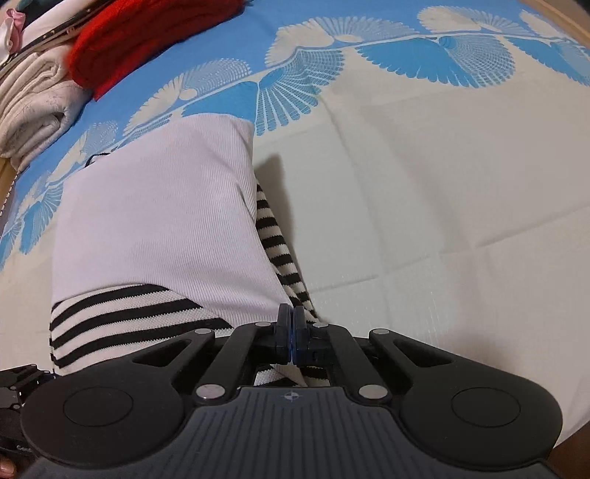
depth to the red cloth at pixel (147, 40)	55 centimeters.
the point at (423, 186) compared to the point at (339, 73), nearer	The point at (423, 186).
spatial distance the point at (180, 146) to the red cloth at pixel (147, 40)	75 centimeters.
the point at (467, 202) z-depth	20 centimeters.
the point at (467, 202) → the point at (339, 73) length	24 centimeters.
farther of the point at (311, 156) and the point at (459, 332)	The point at (311, 156).
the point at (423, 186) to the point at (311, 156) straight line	11 centimeters.
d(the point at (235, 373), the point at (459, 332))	16 centimeters.
